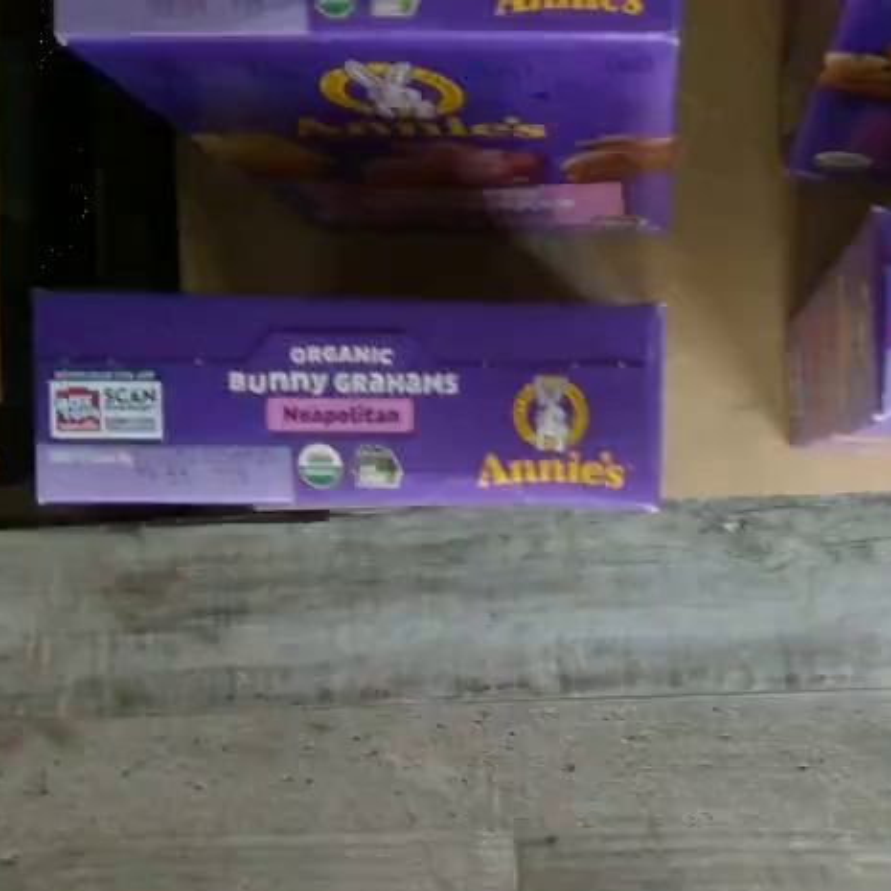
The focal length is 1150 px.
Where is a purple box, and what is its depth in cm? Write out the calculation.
Pixel: (177, 401)
Edge pixels: (39, 397), (660, 408)
Size in pixels = √((660 - 39)² + (408 - 397)²) = 621 px
Physical size ≈ 13.5 cm
Depth = focal length × physical size / size in pixels = 1150 × 13.5 / 621 = 25.0 cm
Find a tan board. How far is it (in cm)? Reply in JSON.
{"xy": [752, 244], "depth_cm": 44.3}
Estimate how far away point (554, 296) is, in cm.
44.9
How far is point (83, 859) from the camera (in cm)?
53.3
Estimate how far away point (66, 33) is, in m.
0.25
